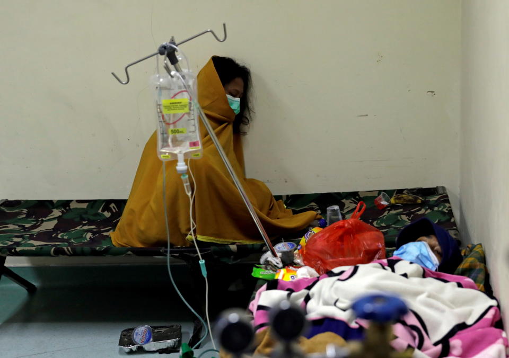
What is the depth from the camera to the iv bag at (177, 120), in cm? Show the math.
Edges: (184, 69), (191, 158)
True span parallel to the image plane ≈ 31.0 cm
Span in pixels = sqrt((191 - 184)^2 + (158 - 69)^2) = 89 px
Focal length ≈ 500 px
Depth = focal length * true span / span in pixels = 500 * 31.0 / 89 = 174.2 cm
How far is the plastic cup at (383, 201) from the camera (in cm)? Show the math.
Edges: (388, 195), (377, 207)
True span parallel to the image plane ≈ 8.8 cm
Span in pixels = sqrt((388 - 377)^2 + (207 - 195)^2) = 16 px
Depth = focal length * true span / span in pixels = 500 * 8.8 / 16 = 275.0 cm
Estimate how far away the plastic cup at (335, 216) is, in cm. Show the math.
Edges: (333, 205), (333, 223)
True span parallel to the image plane ≈ 8.7 cm
Span in pixels = 223 - 205 = 18 px
Depth = focal length * true span / span in pixels = 500 * 8.7 / 18 = 241.7 cm
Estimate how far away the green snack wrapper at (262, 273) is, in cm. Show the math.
Edges: (252, 270), (275, 276)
True span parallel to the image plane ≈ 9.4 cm
Span in pixels = sqrt((275 - 252)^2 + (276 - 270)^2) = 24 px
Depth = focal length * true span / span in pixels = 500 * 9.4 / 24 = 195.8 cm
